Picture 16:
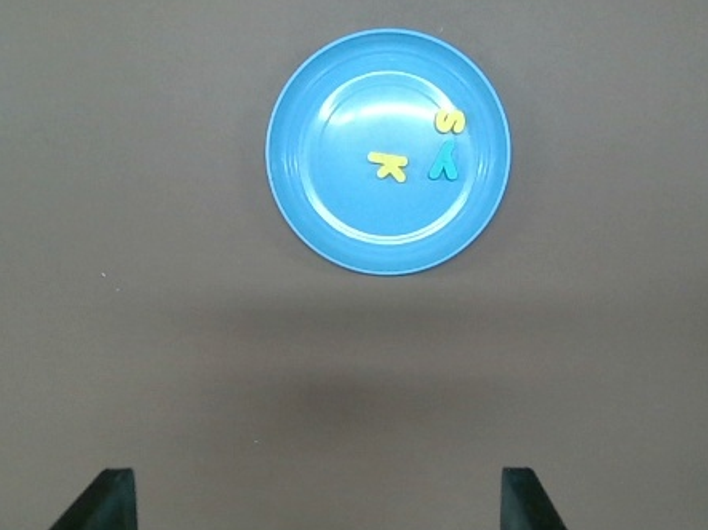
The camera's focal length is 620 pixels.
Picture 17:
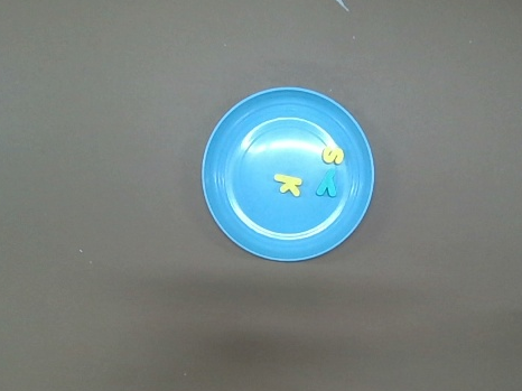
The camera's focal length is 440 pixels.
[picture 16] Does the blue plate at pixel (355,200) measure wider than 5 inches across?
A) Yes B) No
A
